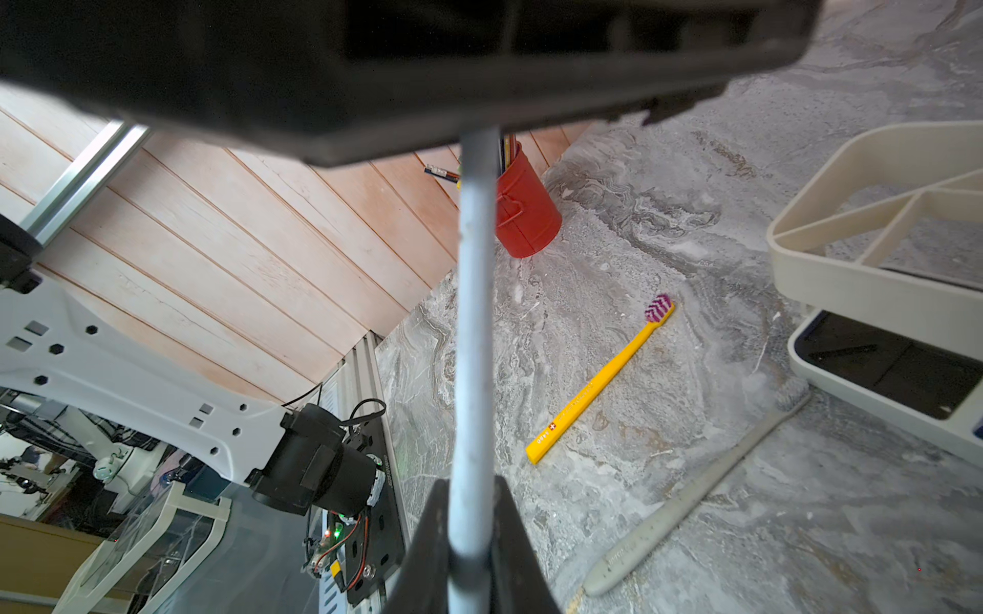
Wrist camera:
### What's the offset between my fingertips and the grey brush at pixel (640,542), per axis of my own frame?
right by 11.0 centimetres, down by 14.4 centimetres, forward by 7.4 centimetres

